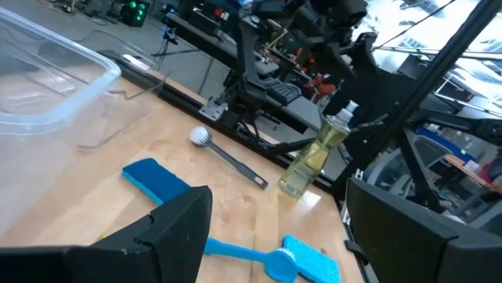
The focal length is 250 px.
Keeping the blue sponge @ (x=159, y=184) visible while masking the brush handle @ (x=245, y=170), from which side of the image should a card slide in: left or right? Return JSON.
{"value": "right"}
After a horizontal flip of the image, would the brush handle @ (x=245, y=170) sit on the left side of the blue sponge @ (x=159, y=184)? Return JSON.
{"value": "yes"}
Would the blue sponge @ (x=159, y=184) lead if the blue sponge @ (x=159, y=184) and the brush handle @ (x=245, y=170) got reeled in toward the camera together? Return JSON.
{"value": "yes"}
